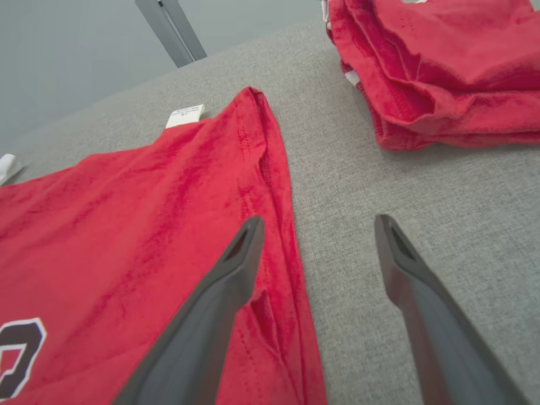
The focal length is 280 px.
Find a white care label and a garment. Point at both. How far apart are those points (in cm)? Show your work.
White care label: at (187, 116), depth ≈ 22.3 cm
Garment: at (76, 271), depth ≈ 16.4 cm
Gap in the image plane ≈ 12.0 cm
Depth gap = 22.3 - 16.4 = 5.9 cm
Total distance = sqrt(gap in the image plane^2 + depth gap^2) = sqrt(12.0^2 + 5.9^2) = 13.4 cm
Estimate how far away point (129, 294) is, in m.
0.146
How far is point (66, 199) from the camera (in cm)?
20.0
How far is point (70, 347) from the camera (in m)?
0.136
